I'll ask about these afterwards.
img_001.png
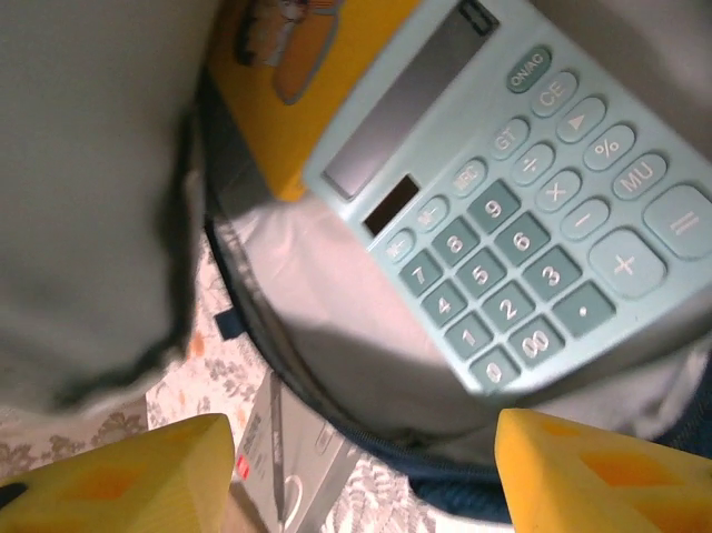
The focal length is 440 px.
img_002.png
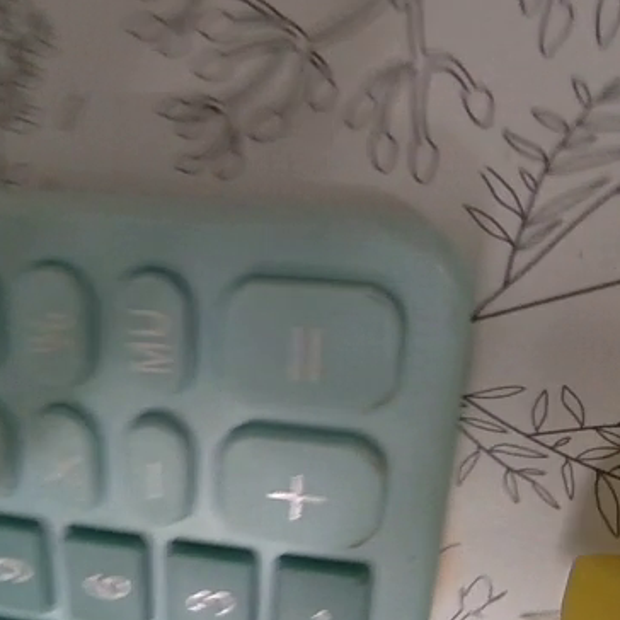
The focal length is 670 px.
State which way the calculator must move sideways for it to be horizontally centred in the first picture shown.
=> left
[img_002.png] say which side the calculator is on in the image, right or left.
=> left
